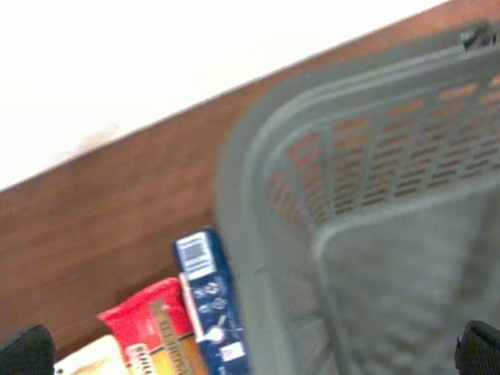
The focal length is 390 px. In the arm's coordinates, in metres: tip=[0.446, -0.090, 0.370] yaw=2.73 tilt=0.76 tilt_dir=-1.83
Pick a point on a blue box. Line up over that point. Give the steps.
Blue box: at (199, 253)
Going straight down, the gripper lands at: (293, 335)
Offset right in the picture ~ -0.114 m
Offset up in the picture ~ 0.078 m
Picture right, in the arm's axes = (cos(yaw), sin(yaw)) = (cos(2.73), sin(2.73)) = (-0.916, 0.400)
Picture up, in the arm's axes = (-sin(yaw), cos(yaw)) = (-0.400, -0.916)
Move = offset right * picture right + offset up * picture up = -0.114 * (-0.916, 0.400) + 0.078 * (-0.400, -0.916) = (0.073, -0.117) m
Target = tip + move = (0.446, -0.090) + (0.073, -0.117) = (0.519, -0.207) m
Distance to move = sqrt(0.073**2 + (-0.117)**2) = 0.138 m
Already lined up (within 0.02 m)? 0.138 >= 0.02, so no
